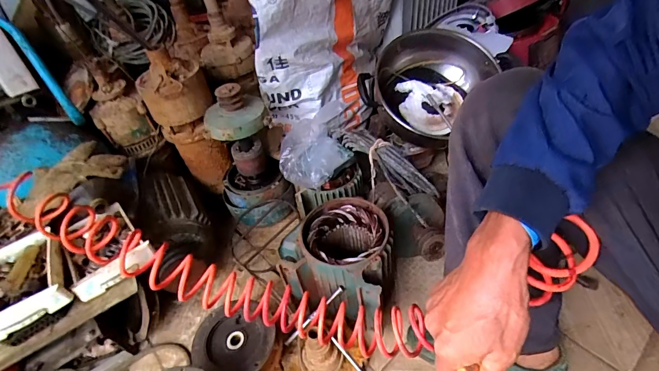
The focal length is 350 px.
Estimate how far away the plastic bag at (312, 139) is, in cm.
82.1
